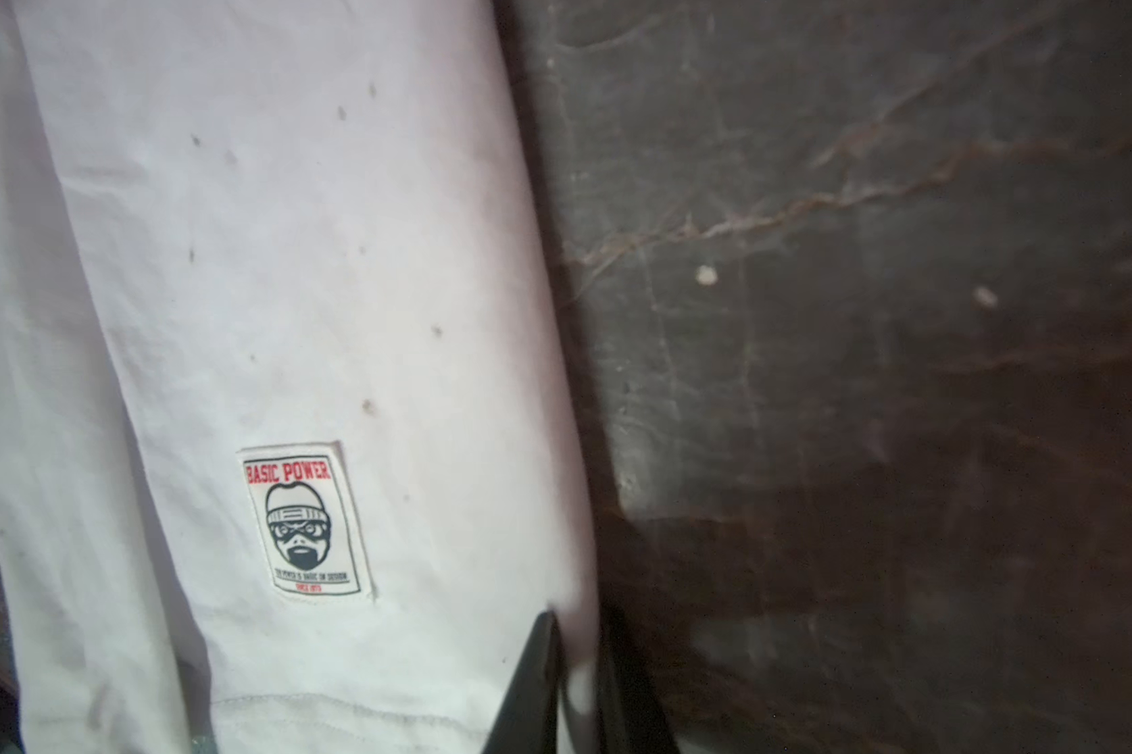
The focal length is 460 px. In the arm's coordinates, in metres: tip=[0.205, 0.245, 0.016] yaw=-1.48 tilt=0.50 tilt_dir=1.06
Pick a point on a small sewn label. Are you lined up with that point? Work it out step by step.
Small sewn label: pixel (294, 478)
Going straight down, the gripper lands at: (568, 642)
Offset right in the picture ≈ -0.071 m
Offset up in the picture ≈ 0.025 m
Picture right, in the arm's axes = (cos(yaw), sin(yaw)) = (cos(-1.48), sin(-1.48)) = (0.091, -0.996)
Picture up, in the arm's axes = (-sin(yaw), cos(yaw)) = (0.996, 0.091)
Move = offset right · picture right + offset up · picture up = -0.071 · (0.091, -0.996) + 0.025 · (0.996, 0.091) = (0.018, 0.073) m
New position = tip + move = (0.205, 0.245) + (0.018, 0.073) = (0.223, 0.318) m
Distance to move = √(0.018² + 0.073²) = 0.075 m
Lined up (within 0.02 m)? 0.075 ≥ 0.02, so no
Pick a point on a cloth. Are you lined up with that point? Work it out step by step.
Cloth: pixel (281, 184)
Going straight down, the gripper lands at: (568, 642)
Offset right in the picture ≈ -0.065 m
Offset up in the picture ≈ 0.088 m
Picture right, in the arm's axes = (cos(yaw), sin(yaw)) = (cos(-1.48), sin(-1.48)) = (0.091, -0.996)
Picture up, in the arm's axes = (-sin(yaw), cos(yaw)) = (0.996, 0.091)
Move = offset right · picture right + offset up · picture up = -0.065 · (0.091, -0.996) + 0.088 · (0.996, 0.091) = (0.082, 0.073) m
New position = tip + move = (0.205, 0.245) + (0.082, 0.073) = (0.287, 0.318) m
Distance to move = √(0.082² + 0.073²) = 0.110 m
Lined up (within 0.02 m)? 0.110 ≥ 0.02, so no
